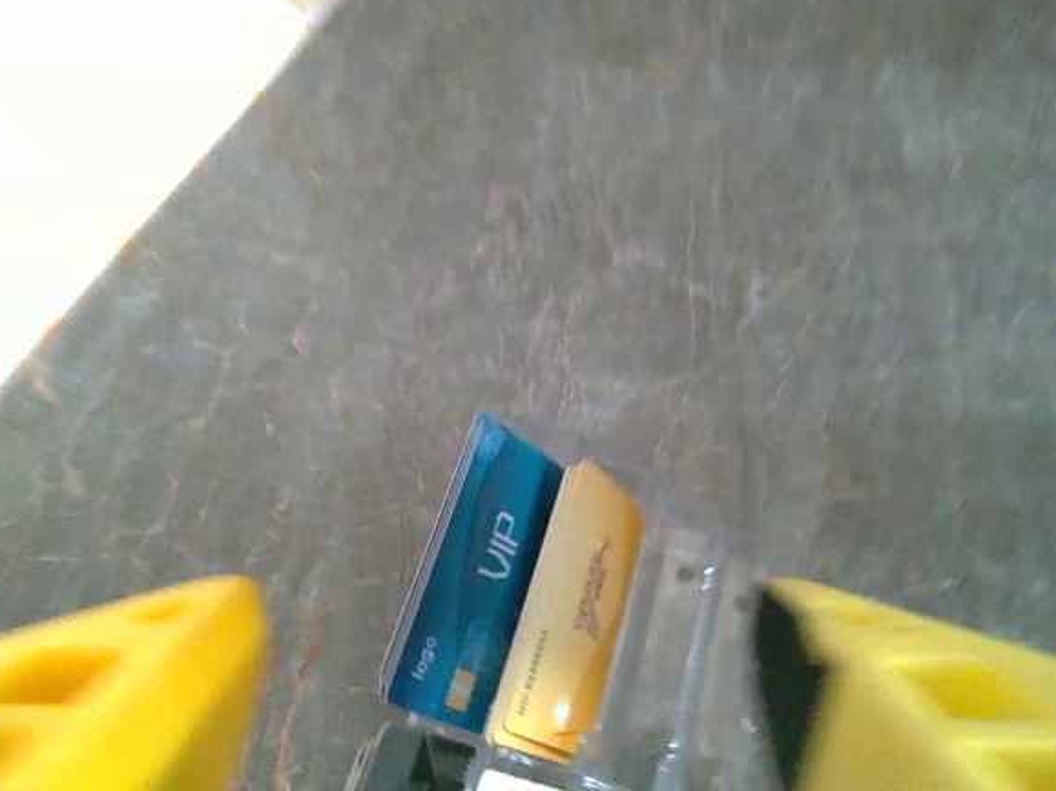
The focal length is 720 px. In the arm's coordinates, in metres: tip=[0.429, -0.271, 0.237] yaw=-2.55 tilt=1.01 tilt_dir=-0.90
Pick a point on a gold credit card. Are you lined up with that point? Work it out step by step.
Gold credit card: pixel (549, 691)
Spot straight below the gripper: (573, 719)
Offset right in the picture ≈ -0.006 m
Offset up in the picture ≈ 0.006 m
Picture right, in the arm's axes = (cos(yaw), sin(yaw)) = (cos(-2.55), sin(-2.55)) = (-0.830, -0.558)
Picture up, in the arm's axes = (-sin(yaw), cos(yaw)) = (0.558, -0.830)
Move = offset right × picture right + offset up × picture up = -0.006 × (-0.830, -0.558) + 0.006 × (0.558, -0.830) = (0.008, -0.002) m
Goal = tip + move = (0.429, -0.271) + (0.008, -0.002) = (0.437, -0.273) m
Distance to move = √(0.008² + (-0.002)²) = 0.008 m
Lined up (within 0.02 m)? 0.008 < 0.02, so yes
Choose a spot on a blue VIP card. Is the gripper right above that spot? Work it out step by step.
Blue VIP card: pixel (456, 626)
Spot straight below the gripper: (573, 719)
Offset right in the picture ≈ -0.030 m
Offset up in the picture ≈ 0.023 m
Picture right, in the arm's axes = (cos(yaw), sin(yaw)) = (cos(-2.55), sin(-2.55)) = (-0.830, -0.558)
Picture up, in the arm's axes = (-sin(yaw), cos(yaw)) = (0.558, -0.830)
Move = offset right × picture right + offset up × picture up = -0.030 × (-0.830, -0.558) + 0.023 × (0.558, -0.830) = (0.038, -0.002) m
Goal = tip + move = (0.429, -0.271) + (0.038, -0.002) = (0.467, -0.273) m
Distance to move = √(0.038² + (-0.002)²) = 0.038 m
Lined up (within 0.02 m)? 0.038 ≥ 0.02, so no
